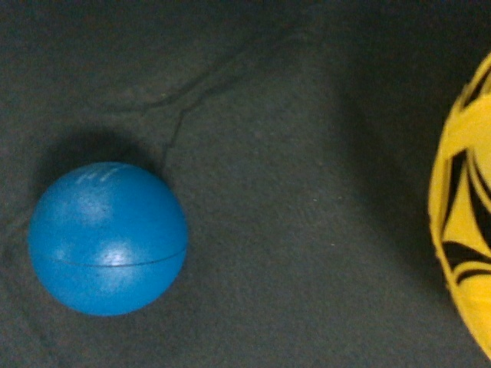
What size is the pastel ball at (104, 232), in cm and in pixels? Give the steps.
True size ≈ 5.8 cm
Opposite edges: (73, 170), (142, 307)
Apparent size = √((142 - 73)² + (307 - 170)²) = 153 px
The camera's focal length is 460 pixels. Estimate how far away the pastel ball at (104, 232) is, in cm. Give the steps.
Distance from the camera = focal length × true size / apparent size = 460 × 5.8 / 153 = 17.4 cm
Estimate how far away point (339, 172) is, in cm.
21.9
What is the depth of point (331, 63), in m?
0.220
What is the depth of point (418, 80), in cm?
21.8
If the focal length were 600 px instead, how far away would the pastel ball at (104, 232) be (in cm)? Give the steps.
Distance from the camera = focal length × true size / apparent size = 600 × 5.8 / 153 = 22.7 cm
